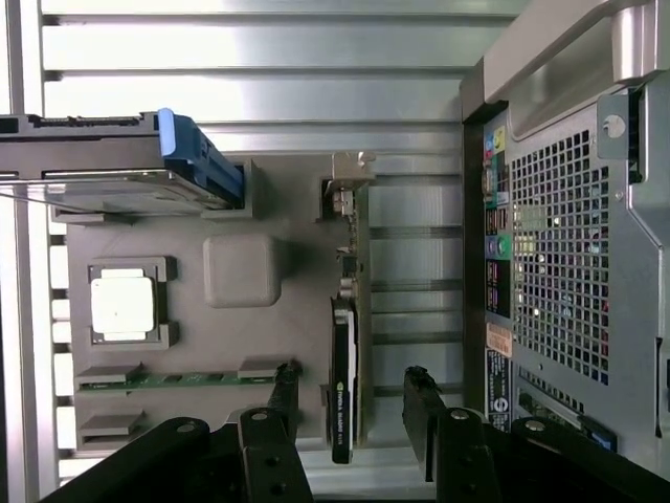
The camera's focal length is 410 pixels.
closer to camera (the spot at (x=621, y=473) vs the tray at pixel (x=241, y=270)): spot at (x=621, y=473)
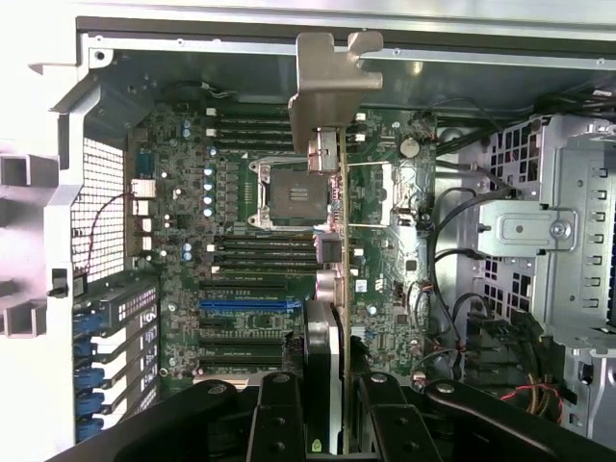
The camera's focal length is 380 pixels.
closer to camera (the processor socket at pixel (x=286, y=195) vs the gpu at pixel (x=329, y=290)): gpu
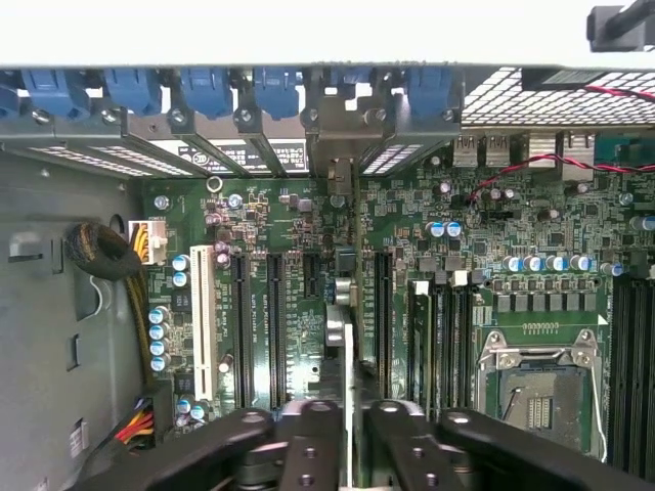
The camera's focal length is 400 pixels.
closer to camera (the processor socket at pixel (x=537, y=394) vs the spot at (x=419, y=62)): spot at (x=419, y=62)
